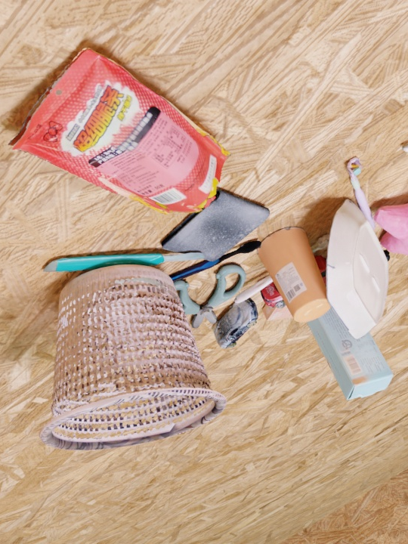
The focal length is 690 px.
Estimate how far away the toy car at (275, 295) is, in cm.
108.4
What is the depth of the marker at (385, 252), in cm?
114.8
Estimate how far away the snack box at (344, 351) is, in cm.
115.9
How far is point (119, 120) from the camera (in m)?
0.662
